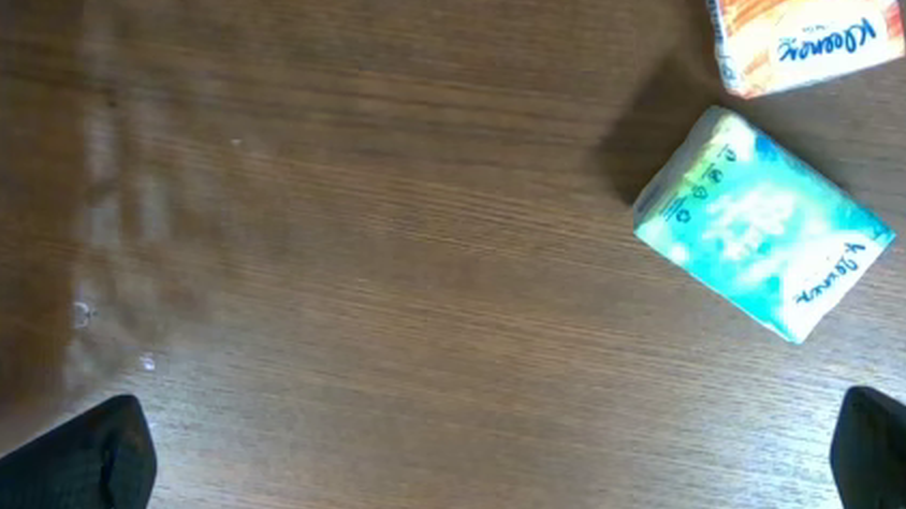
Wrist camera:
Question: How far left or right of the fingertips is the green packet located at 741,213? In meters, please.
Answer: 0.082 meters to the right to line up with the green packet located at 741,213.

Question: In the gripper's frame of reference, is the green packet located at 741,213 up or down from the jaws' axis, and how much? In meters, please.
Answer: The gripper's vertical error to the green packet located at 741,213, expressed in its own frame, is 0.040 meters down.

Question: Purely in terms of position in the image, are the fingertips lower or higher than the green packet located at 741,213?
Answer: In the image, the fingertips appear lower than the green packet located at 741,213.

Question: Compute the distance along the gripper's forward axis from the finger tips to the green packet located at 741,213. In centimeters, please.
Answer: The green packet located at 741,213 is 13.6 centimeters ahead.

